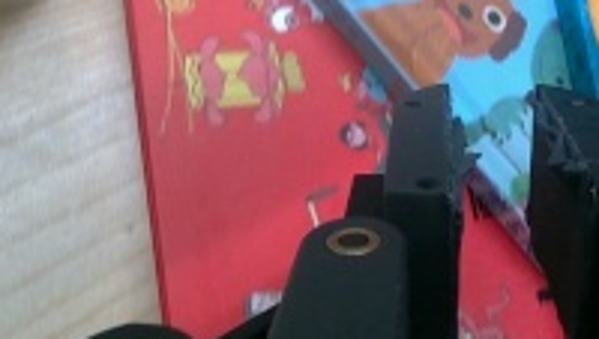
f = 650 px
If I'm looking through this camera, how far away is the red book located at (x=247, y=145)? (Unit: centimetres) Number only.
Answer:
14.1
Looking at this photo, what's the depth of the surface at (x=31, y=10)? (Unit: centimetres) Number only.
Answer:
14.9
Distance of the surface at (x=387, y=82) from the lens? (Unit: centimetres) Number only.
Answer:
14.7
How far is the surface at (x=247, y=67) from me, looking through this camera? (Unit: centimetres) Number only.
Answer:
14.4
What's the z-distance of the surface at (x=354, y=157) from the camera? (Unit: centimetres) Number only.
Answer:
14.5
